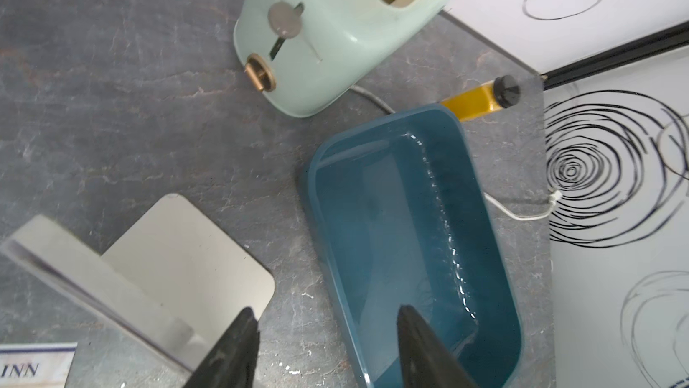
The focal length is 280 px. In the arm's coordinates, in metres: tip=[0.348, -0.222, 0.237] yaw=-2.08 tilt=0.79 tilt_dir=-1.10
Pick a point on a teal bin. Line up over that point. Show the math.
Teal bin: at (389, 187)
Going straight down, the gripper lands at: (220, 240)
Offset right in the image ≈ 0.220 m
Offset up in the image ≈ 0.054 m
Image right, in the arm's axes = (cos(yaw), sin(yaw)) = (cos(-2.08), sin(-2.08)) = (-0.487, -0.873)
Image up, in the arm's axes = (-sin(yaw), cos(yaw)) = (0.873, -0.487)
Move = offset right × image right + offset up × image up = 0.220 × (-0.487, -0.873) + 0.054 × (0.873, -0.487) = (-0.060, -0.218) m
Target = tip + move = (0.348, -0.222) + (-0.060, -0.218) = (0.288, -0.440) m
Distance to move = √((-0.060)² + (-0.218)²) = 0.226 m
Already lined up (within 0.02 m)? 0.226 ≥ 0.02, so no
